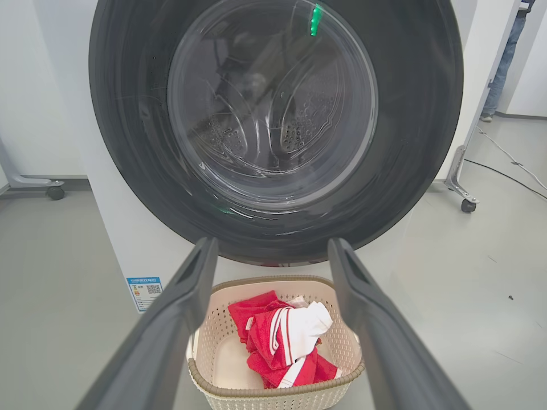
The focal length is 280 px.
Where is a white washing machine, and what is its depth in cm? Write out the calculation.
Location: (264, 110)
Edges: (81, 155), (445, 155)
Size in the image = 445 - 81 = 364 px
Actual size ≈ 53.6 cm
Depth = focal length * actual size / size in the image = 280 * 53.6 / 364 = 41.2 cm
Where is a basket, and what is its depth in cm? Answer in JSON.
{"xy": [223, 377], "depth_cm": 54.1}
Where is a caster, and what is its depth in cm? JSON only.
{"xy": [466, 205], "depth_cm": 117.2}
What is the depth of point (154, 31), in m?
0.339
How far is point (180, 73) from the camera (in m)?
0.395
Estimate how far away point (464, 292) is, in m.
0.784
